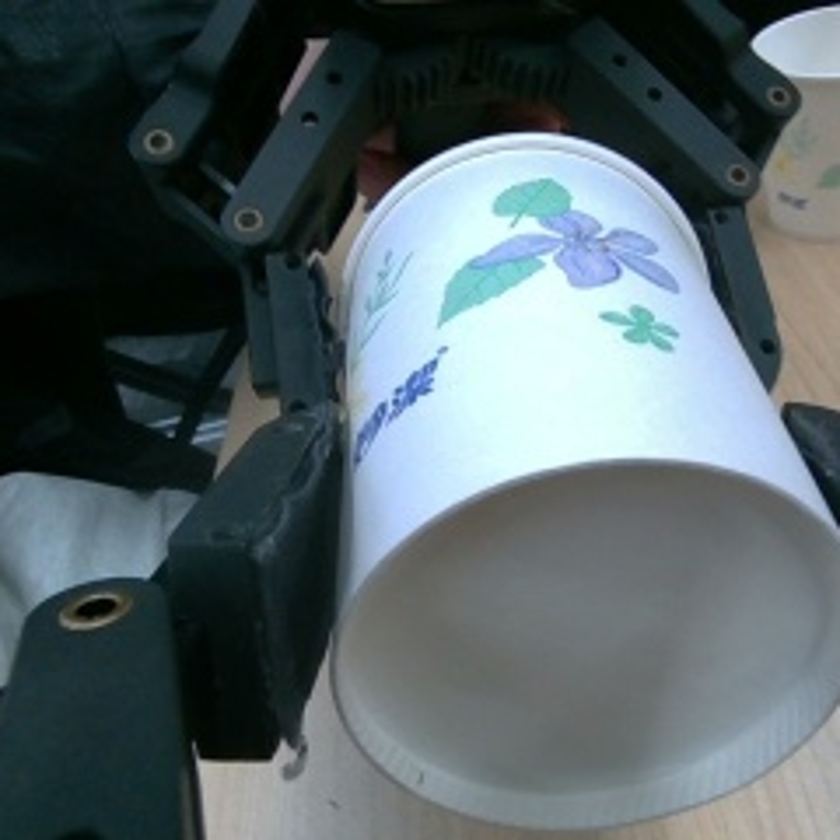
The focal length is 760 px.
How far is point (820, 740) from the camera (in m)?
0.199
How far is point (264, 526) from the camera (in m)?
0.071
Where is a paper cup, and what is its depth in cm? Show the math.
Position in the image: (600, 628)
Edges: (350, 474), (816, 491)
Apparent size = √((816 − 350)² + (491 − 474)²) = 466 px
Physical size ≈ 4.7 cm
Depth = focal length × physical size / apparent size = 760 × 4.7 / 466 = 7.7 cm
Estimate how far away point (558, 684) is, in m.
0.082
